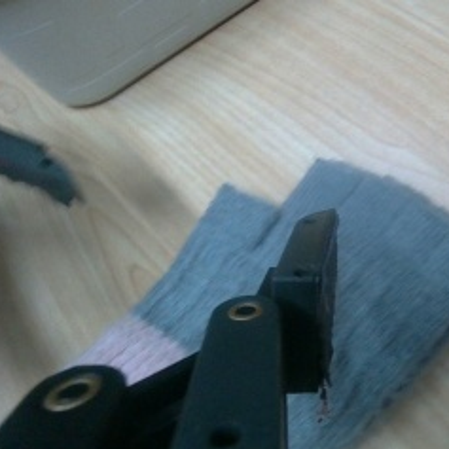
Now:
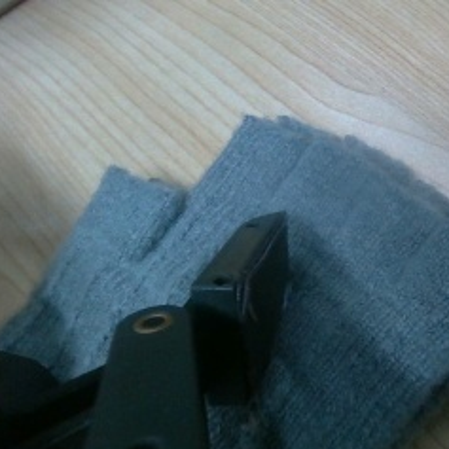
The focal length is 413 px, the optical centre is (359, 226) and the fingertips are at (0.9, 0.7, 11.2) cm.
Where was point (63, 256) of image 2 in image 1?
[194, 243]
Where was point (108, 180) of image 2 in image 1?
[223, 194]
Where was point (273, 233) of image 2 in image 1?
[331, 229]
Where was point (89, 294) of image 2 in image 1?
[221, 269]
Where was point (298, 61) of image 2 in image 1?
[347, 123]
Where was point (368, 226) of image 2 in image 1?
[407, 229]
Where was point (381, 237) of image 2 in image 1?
[416, 235]
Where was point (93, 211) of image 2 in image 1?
[214, 213]
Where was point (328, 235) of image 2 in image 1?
[380, 233]
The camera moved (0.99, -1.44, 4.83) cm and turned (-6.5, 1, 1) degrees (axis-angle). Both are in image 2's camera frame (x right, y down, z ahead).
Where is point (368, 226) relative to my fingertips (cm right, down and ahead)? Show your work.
Same point in image 1: (407, 229)
Lens distortion: small
With the camera's turn undone = (407, 229) rotated by (6.5, -1, -1) degrees = (400, 181)
Parallax in y = 181 − 226 = -45 px
Pixels from centre = 181 − 226 = -45 px
Depth = (focal length × move down − pixels from centre × move ahead) ÷ parallax = (413 × (-1.44) − (-45) × 4.83) ÷ (-45) = (-594.72 − (-217.35)) ÷ (-45) = -377.37 ÷ (-45) = 8.4 cm
Right of the camera = (x − centre x) × depth ÷ focal length = (368 − 359) × 8.4 ÷ 413 = 0.2 cm
Down from the camera = (y − centre y) × depth ÷ focal length = (226 − 226) × 8.4 ÷ 413 = 0.0 cm
Offset = (right, down, depth) − fingertips = (0.2, 0.0, 8.4) − (0.9, 0.7, 11.2) = (-0.7, -0.7, -2.8) cm
Would the fingertips close on that exact spot? maybe
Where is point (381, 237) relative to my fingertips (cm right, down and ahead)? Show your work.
Same point in image 1: (416, 235)
Lens distortion: small
With the camera's turn undone = (416, 235) rotated by (6.5, -1, -1) degrees = (409, 187)
Parallax in y = 187 − 237 = -50 px
Pixels from centre = 187 − 226 = -39 px
Depth = (focal length × move down − pixels from centre × move ahead) ÷ parallax = (413 × (-1.44) − (-39) × 4.83) ÷ (-50) = (-594.72 − (-188.37)) ÷ (-50) = -406.35 ÷ (-50) = 8.1 cm
Right of the camera = (x − centre x) × depth ÷ focal length = (381 − 359) × 8.1 ÷ 413 = 0.4 cm
Down from the camera = (y − centre y) × depth ÷ focal length = (237 − 226) × 8.1 ÷ 413 = 0.2 cm
Offset = (right, down, depth) − fingertips = (0.4, 0.2, 8.1) − (0.9, 0.7, 11.2) = (-0.5, -0.5, -3.1) cm
Would the fingertips close on that exact spot? maybe
